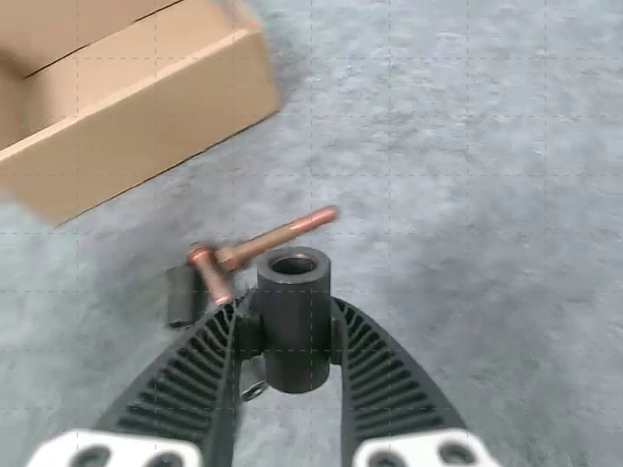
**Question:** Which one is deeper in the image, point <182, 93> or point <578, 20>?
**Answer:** Point <578, 20> is farther.

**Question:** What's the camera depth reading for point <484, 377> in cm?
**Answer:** I'd estimate 21.5 centimeters.

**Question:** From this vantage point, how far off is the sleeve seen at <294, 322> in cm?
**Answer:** About 11.4 centimeters.

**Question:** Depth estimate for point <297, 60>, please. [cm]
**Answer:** The depth is 34.5 centimeters.

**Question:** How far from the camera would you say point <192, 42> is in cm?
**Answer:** 37.5 centimeters, roughly.

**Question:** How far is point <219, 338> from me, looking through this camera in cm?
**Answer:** 10.8 centimeters from the camera.

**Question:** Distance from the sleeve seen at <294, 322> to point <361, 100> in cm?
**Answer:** Roughly 23.4 centimeters.

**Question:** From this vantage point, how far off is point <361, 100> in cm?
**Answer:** Maybe 31.3 centimeters.

